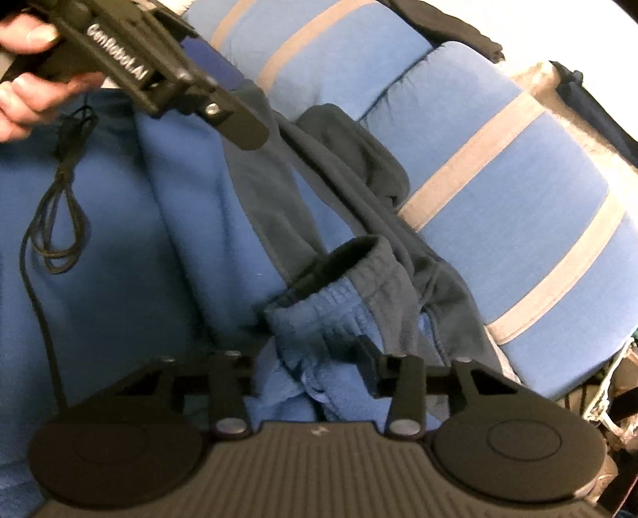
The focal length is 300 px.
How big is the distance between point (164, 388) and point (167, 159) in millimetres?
224

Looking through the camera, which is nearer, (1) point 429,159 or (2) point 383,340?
(2) point 383,340

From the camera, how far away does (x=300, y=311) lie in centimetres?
14.3

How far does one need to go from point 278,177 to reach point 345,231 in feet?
0.305

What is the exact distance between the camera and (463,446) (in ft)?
0.152

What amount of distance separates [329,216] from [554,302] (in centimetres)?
33.9

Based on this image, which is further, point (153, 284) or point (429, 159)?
point (429, 159)

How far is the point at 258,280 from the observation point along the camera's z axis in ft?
0.651

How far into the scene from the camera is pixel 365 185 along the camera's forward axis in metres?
0.353

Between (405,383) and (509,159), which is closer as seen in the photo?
(405,383)

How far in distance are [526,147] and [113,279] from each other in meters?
0.497

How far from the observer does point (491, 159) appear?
1.142 feet

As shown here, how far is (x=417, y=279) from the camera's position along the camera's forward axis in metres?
0.308

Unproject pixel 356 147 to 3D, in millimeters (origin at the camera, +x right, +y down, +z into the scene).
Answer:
(49, -169, 379)

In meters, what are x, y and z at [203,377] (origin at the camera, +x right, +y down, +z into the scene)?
(-0.035, 0.032, 0.080)

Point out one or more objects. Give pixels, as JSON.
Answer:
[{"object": "black cord", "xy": [60, 199]}]

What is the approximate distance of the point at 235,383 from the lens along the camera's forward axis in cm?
7.5

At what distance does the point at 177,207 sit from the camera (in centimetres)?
21.2
